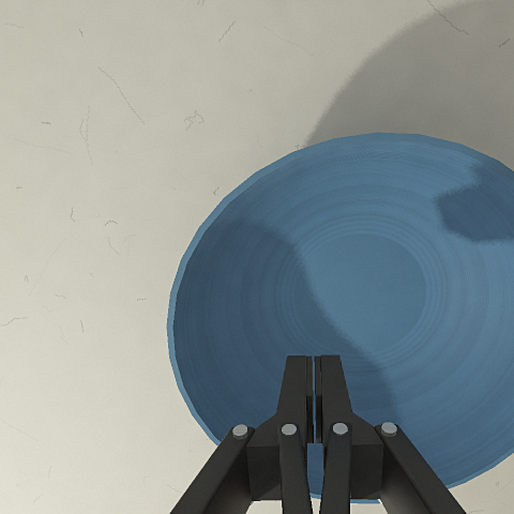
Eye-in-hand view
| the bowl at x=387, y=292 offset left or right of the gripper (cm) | right: 5 |
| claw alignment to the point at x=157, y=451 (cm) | left: 11; down: 13 |
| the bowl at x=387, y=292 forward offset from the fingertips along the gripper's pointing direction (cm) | 8 |
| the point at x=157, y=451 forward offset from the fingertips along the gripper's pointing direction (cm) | 8 |
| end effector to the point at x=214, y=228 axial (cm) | 3 |
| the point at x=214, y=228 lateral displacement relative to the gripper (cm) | left: 4 |
